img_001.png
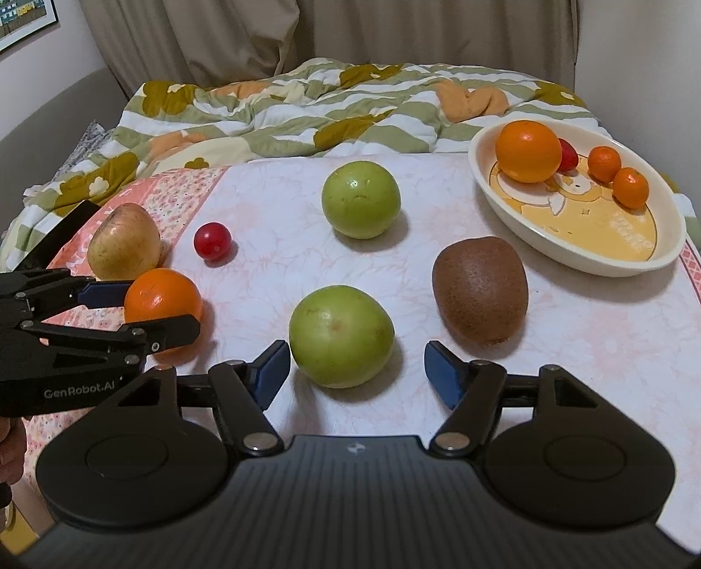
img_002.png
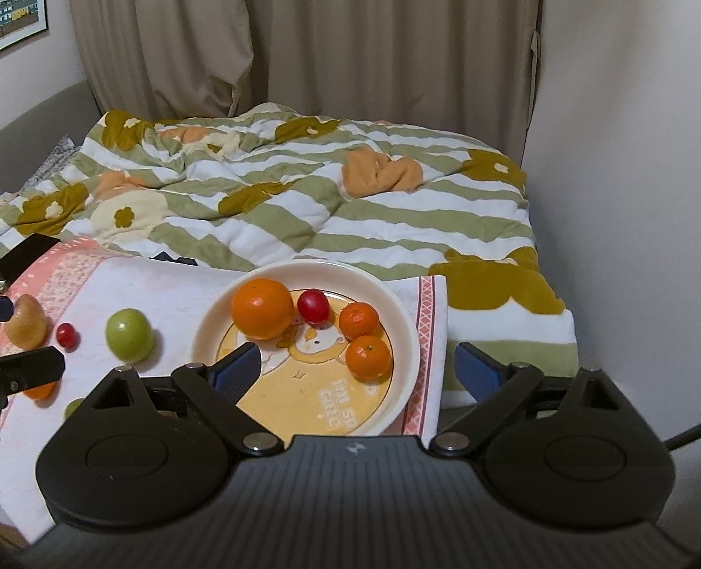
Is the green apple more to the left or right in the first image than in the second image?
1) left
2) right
2) right
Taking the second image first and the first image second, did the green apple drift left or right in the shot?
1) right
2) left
1) right
